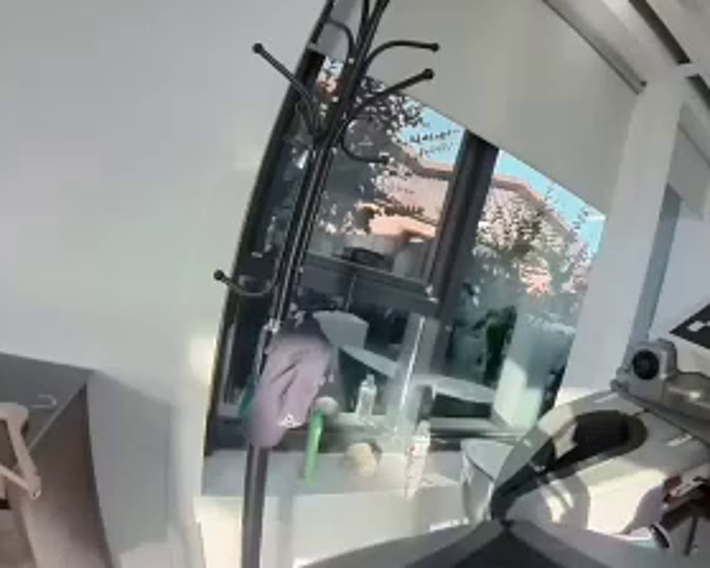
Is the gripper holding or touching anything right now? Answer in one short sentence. No, the gripper doesn't appear to be holding or touching anything.
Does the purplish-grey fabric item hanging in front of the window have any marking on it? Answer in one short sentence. Yes, it has a small white, roughly triangular logo near its lower edge.
Where along the depth axis is pixel (x=505, y=403), counting from the camera? Use m. Just the number. 1.80
So how far is the rack at pixel (x=321, y=151) from pixel (x=502, y=138)? Use m. Just the number. 0.97
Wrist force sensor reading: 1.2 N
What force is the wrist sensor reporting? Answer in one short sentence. The wrist force sensor is reporting 1.2 N.
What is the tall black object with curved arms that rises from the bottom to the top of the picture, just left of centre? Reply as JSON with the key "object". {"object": "coat rack"}
How far back from the lens is the rack at pixel (x=321, y=151)? Use m. Just the number. 0.77
Find the distance between pixel (x=502, y=138) and the camera. Use m. Just the number. 1.43
